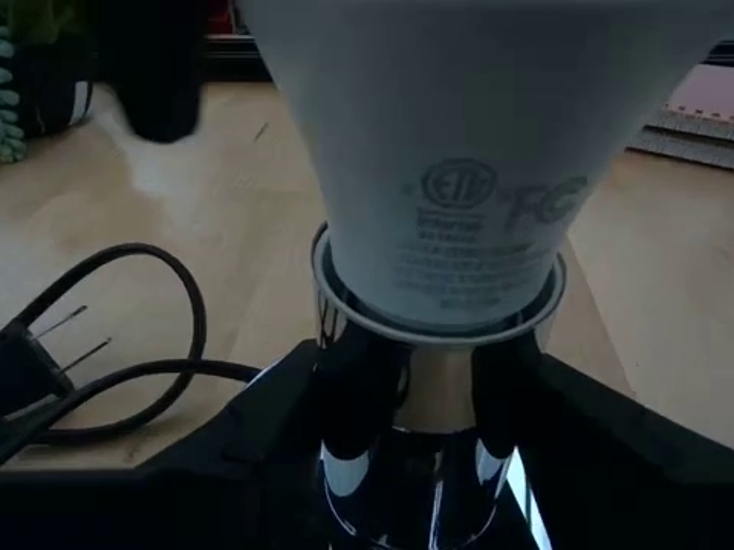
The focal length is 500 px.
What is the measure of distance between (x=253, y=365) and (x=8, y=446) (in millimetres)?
69

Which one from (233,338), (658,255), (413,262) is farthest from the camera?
(658,255)

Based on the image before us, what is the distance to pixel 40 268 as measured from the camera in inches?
8.34

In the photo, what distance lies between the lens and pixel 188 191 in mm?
263

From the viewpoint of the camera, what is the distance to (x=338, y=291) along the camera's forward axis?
0.082 metres

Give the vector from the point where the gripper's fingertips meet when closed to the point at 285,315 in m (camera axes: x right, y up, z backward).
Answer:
(-0.042, 0.005, -0.077)

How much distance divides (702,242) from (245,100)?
0.308m

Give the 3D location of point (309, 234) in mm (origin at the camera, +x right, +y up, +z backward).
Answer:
(-26, 19, -229)

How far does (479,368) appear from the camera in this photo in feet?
0.265

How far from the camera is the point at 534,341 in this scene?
8.4 centimetres

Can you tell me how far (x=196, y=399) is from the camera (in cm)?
15.7

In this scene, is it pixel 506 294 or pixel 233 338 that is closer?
pixel 506 294

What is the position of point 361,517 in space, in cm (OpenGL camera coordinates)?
(-0.1, -5.1, -10.2)

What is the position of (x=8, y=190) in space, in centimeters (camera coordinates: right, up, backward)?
(-19.6, 4.6, -26.9)

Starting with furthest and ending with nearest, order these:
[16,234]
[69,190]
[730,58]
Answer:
[730,58]
[69,190]
[16,234]

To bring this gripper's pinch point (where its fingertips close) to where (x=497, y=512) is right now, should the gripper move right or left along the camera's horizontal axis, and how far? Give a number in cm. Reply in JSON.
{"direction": "right", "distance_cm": 1.9}

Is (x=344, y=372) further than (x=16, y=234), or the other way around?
(x=16, y=234)

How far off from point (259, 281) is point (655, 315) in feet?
0.501

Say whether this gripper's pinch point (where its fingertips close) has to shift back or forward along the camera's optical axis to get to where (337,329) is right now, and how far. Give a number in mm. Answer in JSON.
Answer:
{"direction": "back", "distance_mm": 26}

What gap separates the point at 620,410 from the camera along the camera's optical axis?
7.3 centimetres

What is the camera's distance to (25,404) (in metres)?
0.145

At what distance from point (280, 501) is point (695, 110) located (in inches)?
12.30

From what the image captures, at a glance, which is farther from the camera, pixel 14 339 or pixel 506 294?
pixel 14 339

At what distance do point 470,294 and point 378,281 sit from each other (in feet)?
0.044

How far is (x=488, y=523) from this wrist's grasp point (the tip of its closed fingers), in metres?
0.039

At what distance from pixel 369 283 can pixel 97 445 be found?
0.117 metres

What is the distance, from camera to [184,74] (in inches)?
2.53
